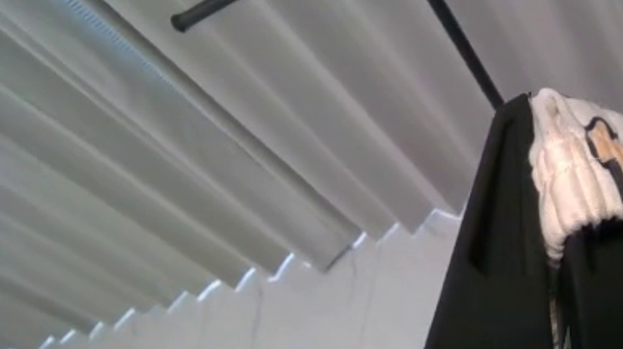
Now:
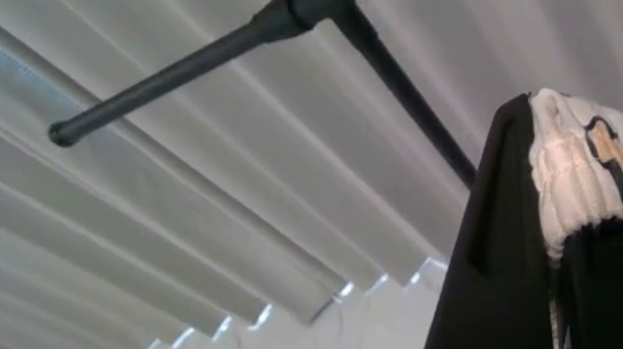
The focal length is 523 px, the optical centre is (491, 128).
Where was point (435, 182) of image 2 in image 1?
[442, 134]
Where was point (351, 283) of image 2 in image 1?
[365, 233]
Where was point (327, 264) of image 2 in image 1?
[344, 212]
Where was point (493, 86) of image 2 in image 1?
[493, 42]
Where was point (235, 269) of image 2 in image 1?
[261, 217]
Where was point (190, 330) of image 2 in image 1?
[216, 282]
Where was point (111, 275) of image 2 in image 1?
[150, 223]
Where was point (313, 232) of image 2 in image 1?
[332, 181]
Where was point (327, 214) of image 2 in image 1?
[346, 163]
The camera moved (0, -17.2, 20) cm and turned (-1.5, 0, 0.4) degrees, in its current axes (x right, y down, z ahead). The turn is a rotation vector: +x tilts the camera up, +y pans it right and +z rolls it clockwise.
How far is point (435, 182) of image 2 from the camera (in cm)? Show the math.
In image 1: (442, 134)
Lens distortion: small
Without the rotation = (442, 134) rotated by (1.5, 0, -0.4) degrees = (442, 121)
Disparity in y = 121 − 182 = -61 px
Pixels from centre = 121 − 128 = -7 px
Depth = (focal length × move down − pixels from centre × move ahead) / disparity = (523 × (-17.2) − (-7) × 20) / (-61) = (-8995.6 − (-140)) / (-61) = -8855.6 / (-61) = 145.2 cm
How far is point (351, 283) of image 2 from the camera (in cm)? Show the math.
In image 1: (365, 233)
Lens distortion: small
Without the rotation = (365, 233) rotated by (1.5, 0, -0.4) degrees = (366, 220)
Disparity in y = 220 − 283 = -63 px
Pixels from centre = 220 − 128 = 92 px
Depth = (focal length × move down − pixels from centre × move ahead) / disparity = (523 × (-17.2) − 92 × 20) / (-63) = (-8995.6 − 1840) / (-63) = -10835.6 / (-63) = 172.0 cm
